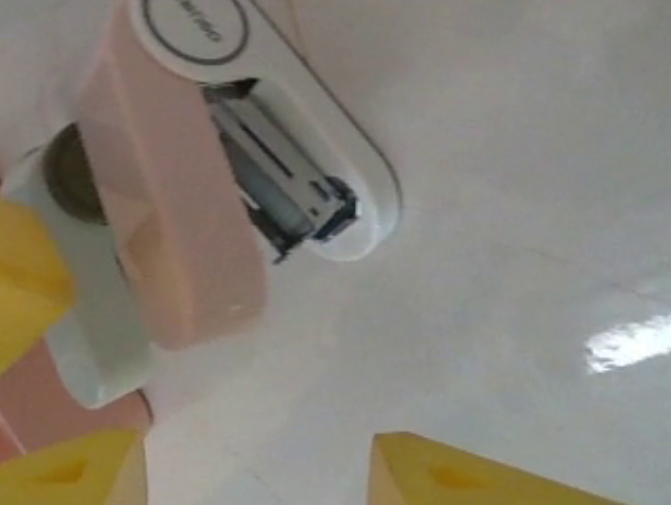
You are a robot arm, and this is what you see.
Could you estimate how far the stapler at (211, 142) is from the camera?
14.2 centimetres.
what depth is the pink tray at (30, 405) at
24.5 centimetres.
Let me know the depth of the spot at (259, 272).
14.3 centimetres.
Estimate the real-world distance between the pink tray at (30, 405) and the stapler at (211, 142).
14.0 centimetres.
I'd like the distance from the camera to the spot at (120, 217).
15.5 centimetres.
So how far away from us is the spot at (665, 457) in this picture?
15.4 centimetres.
